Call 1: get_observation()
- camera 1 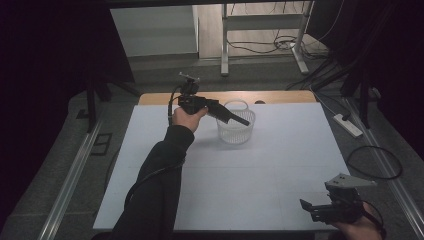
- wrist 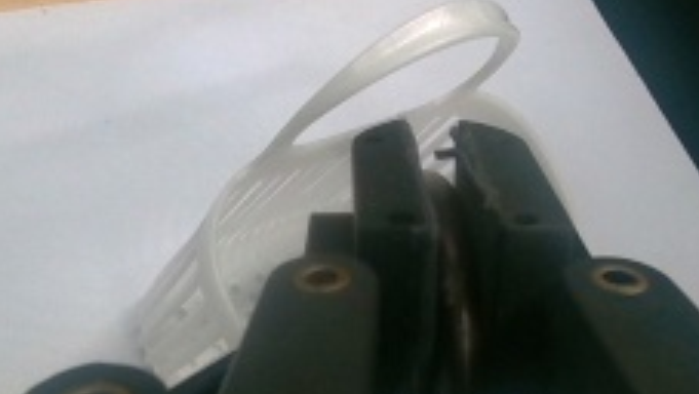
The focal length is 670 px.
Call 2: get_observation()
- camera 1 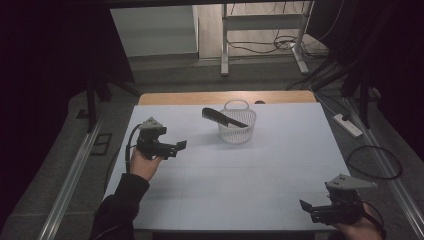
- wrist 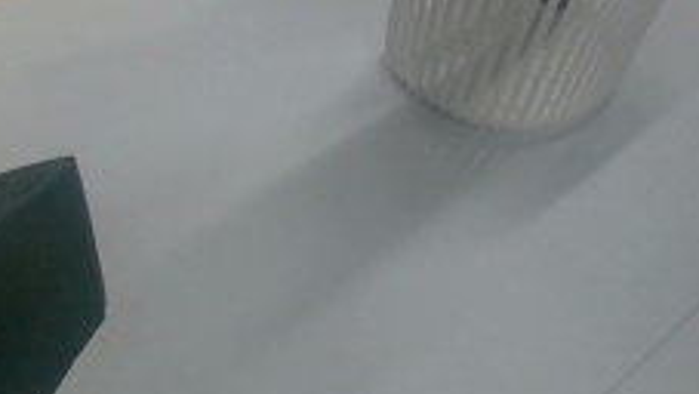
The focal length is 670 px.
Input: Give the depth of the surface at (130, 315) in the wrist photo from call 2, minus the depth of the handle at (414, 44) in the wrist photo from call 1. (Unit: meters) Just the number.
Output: 0.068
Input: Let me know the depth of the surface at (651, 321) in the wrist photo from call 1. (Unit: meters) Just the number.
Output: 0.069
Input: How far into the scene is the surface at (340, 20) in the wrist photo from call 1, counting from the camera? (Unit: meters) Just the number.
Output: 0.357
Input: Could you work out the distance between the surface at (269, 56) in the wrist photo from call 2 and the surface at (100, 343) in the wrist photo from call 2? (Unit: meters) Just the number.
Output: 0.153
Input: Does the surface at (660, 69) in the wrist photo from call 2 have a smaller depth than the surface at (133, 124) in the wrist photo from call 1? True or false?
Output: False
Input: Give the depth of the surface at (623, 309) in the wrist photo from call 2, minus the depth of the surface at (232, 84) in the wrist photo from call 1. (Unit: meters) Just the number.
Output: -0.055
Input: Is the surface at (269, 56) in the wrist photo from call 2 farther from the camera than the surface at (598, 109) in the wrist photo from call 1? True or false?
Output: False
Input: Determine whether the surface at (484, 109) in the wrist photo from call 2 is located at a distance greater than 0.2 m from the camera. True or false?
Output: True
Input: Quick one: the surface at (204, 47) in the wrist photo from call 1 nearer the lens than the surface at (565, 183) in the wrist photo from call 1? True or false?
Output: True
